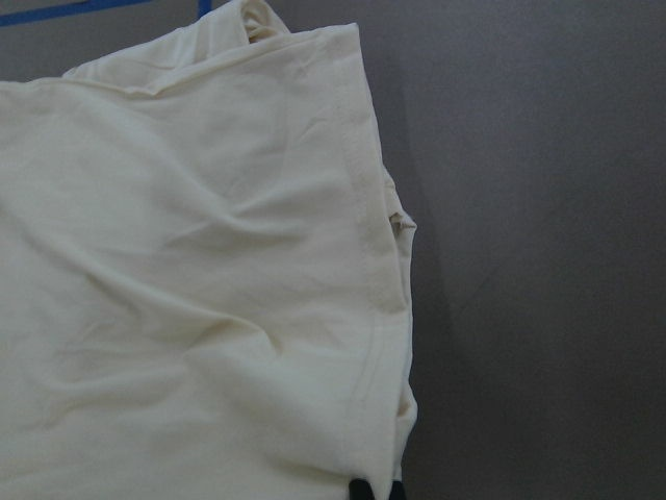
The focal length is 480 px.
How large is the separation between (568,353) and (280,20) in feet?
0.830

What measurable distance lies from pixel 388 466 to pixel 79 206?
0.224 meters

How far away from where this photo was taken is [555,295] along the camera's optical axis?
263 mm

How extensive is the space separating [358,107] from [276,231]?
3.10 inches

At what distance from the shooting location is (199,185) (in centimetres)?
26.6

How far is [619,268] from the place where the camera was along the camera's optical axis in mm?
261

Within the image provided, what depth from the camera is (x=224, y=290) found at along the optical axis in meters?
0.249

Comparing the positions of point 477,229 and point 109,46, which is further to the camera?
point 109,46

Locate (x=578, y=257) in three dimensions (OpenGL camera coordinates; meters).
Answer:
(0.135, -0.005, -0.266)

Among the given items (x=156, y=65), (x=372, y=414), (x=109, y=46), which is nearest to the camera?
(x=372, y=414)

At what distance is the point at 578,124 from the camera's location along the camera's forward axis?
28.0 centimetres

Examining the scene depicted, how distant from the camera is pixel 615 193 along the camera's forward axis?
10.61 inches

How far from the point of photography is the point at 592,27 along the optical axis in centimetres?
29.1

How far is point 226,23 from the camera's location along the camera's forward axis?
0.938ft

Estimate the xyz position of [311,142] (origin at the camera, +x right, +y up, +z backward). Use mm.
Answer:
(-12, 57, -256)

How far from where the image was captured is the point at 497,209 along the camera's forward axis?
27.7cm

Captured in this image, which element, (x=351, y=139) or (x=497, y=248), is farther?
(x=497, y=248)

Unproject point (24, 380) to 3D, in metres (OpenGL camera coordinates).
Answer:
(-0.166, -0.071, -0.257)

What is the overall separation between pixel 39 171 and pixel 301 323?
19.6 cm

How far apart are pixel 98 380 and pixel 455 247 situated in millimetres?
206

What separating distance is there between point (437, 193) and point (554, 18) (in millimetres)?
132

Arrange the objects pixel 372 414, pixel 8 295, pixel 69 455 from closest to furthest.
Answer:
pixel 372 414
pixel 69 455
pixel 8 295
